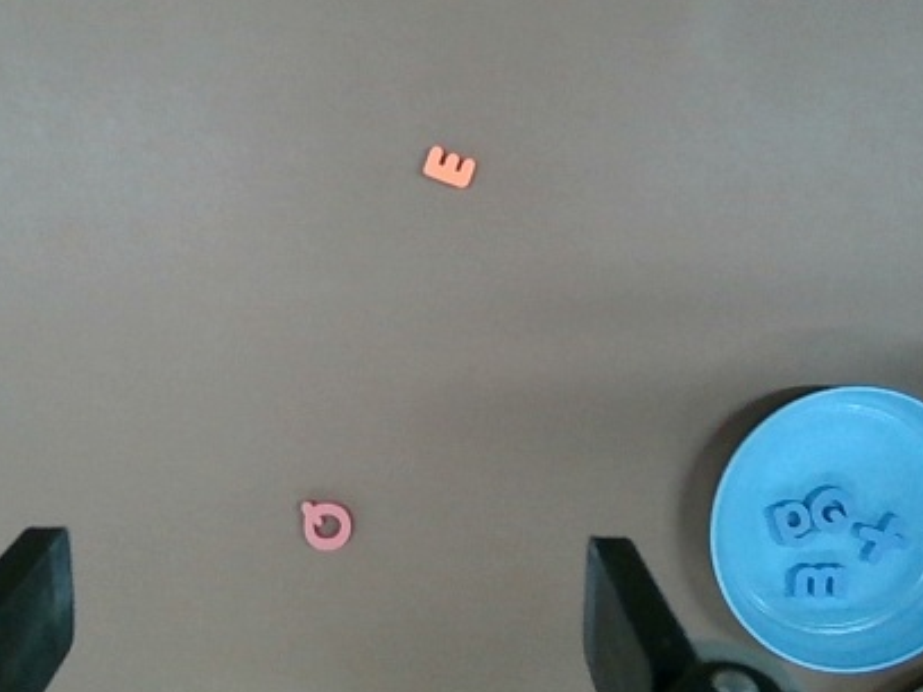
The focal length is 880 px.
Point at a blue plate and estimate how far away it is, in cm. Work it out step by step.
Position in the image: (854, 525)
Opposite edges: (852, 387), (852, 670)
Apparent size = 670 - 387 = 283 px
Actual size ≈ 19.8 cm
Distance = focal length · actual size / apparent size = 880 · 19.8 / 283 = 61.6 cm
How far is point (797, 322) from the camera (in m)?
0.613
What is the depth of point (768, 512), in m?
0.609
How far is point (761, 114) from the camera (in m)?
0.608
